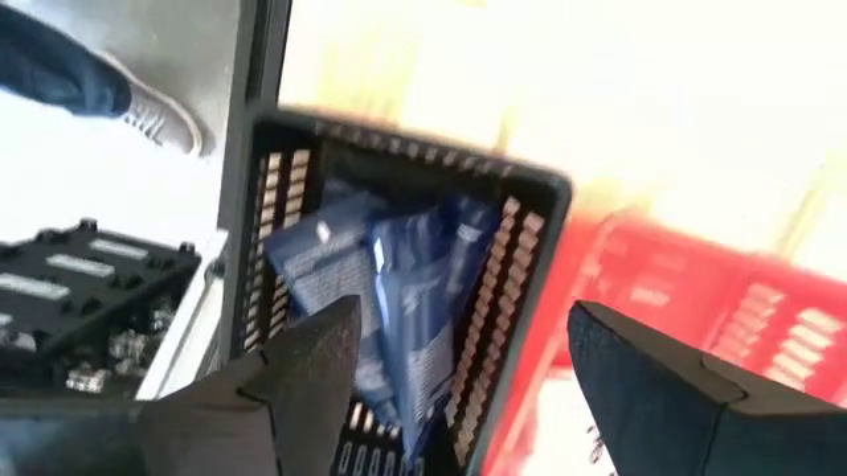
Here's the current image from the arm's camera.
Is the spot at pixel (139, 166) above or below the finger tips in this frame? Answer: The spot at pixel (139, 166) appears above the finger tips in the frame.
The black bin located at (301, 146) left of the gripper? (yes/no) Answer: Yes.
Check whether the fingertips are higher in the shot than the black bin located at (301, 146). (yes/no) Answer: No.
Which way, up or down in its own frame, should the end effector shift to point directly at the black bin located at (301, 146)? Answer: Shift up.
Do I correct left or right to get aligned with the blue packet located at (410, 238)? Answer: Confirmed: left.
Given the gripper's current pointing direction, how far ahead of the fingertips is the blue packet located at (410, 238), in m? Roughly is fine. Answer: Around 0.05 m forward.
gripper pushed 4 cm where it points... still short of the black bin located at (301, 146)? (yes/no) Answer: Yes.
